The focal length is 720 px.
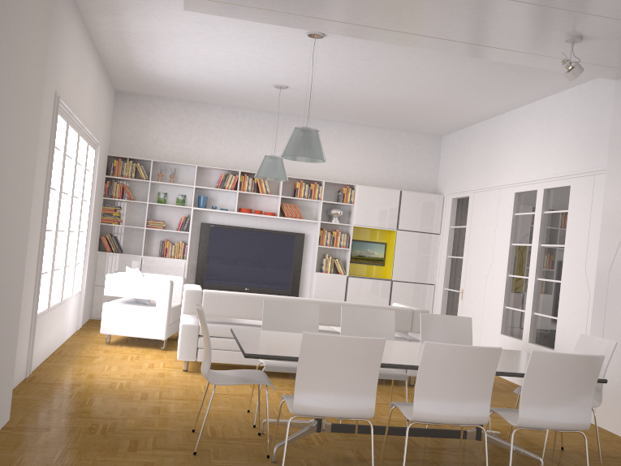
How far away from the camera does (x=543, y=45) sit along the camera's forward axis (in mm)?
6194

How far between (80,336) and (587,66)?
6567mm

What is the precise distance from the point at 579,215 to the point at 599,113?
109 centimetres

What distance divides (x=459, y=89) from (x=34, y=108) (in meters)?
5.50

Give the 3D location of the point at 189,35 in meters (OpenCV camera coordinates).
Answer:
(-1.28, -2.09, 7.69)

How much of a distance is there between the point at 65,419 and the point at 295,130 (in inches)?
135

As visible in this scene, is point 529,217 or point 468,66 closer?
point 468,66

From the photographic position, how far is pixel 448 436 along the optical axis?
5.13 meters

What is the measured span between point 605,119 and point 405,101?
299 centimetres

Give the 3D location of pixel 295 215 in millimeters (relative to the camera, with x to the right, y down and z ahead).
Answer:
(-230, -275, 11408)

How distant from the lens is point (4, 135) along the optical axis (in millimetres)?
4082

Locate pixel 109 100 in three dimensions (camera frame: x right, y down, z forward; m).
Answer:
(-2.92, -1.93, 10.58)

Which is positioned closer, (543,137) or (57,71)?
(57,71)

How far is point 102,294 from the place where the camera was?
35.6 feet

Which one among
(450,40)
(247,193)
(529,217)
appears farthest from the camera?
(247,193)

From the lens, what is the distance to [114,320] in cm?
854

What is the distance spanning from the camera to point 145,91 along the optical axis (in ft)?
36.1

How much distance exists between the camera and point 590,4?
514cm

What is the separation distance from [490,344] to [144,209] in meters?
5.58

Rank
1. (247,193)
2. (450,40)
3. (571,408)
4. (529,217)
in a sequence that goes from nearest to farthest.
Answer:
(571,408) < (450,40) < (529,217) < (247,193)

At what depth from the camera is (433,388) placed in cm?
411

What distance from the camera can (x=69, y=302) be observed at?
337 inches

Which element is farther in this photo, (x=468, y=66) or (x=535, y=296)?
(x=535, y=296)
